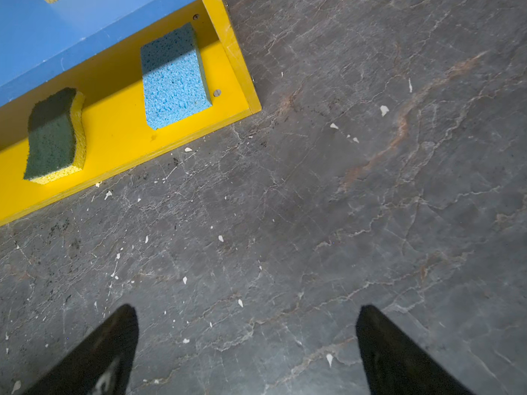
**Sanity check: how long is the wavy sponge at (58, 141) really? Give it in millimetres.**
116

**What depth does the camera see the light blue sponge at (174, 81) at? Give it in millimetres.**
296

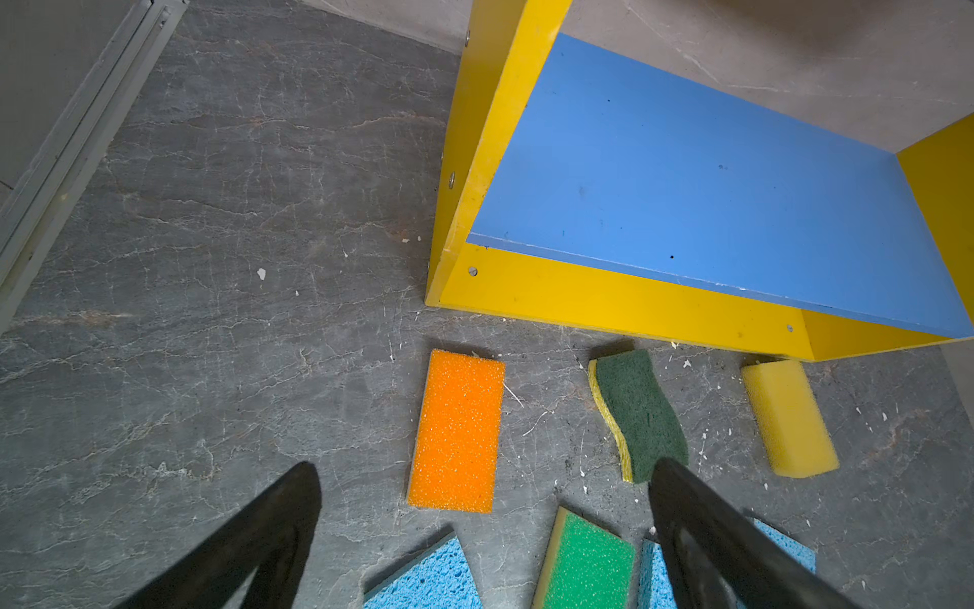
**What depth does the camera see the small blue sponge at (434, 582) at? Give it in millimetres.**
255

